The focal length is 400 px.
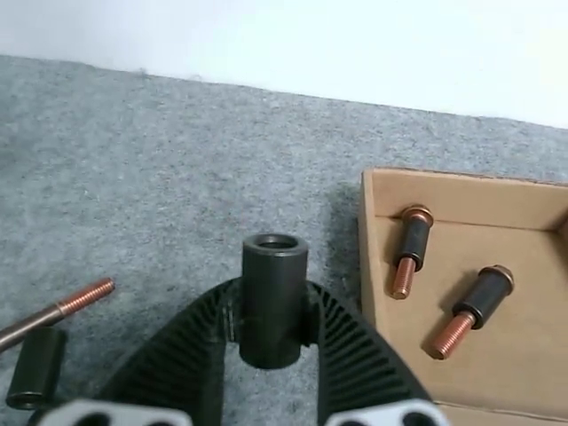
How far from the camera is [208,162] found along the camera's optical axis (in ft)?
1.075

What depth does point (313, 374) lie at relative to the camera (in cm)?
20.0

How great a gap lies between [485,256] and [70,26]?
0.458 meters

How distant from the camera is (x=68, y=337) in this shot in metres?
0.208

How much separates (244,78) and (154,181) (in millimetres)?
182

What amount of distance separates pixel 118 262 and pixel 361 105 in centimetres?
28.4

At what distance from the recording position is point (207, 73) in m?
0.435

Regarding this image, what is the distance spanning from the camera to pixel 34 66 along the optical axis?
0.440 m

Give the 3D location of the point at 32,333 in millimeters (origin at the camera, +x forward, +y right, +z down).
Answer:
(196, -128, 59)

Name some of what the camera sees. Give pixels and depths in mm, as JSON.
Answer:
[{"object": "black sleeve", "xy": [274, 266], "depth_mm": 109}, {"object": "cardboard box", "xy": [461, 191], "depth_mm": 269}]

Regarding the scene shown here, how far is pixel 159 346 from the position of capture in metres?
0.089

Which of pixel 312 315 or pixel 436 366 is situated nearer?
pixel 312 315

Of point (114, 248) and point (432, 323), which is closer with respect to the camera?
point (432, 323)

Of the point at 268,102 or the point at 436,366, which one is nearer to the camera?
the point at 436,366

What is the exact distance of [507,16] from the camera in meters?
0.355

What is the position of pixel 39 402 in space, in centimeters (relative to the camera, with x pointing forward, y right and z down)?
(17.9, -11.4, 8.5)

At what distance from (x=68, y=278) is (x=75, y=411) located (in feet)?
0.638

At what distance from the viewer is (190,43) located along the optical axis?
0.417 m
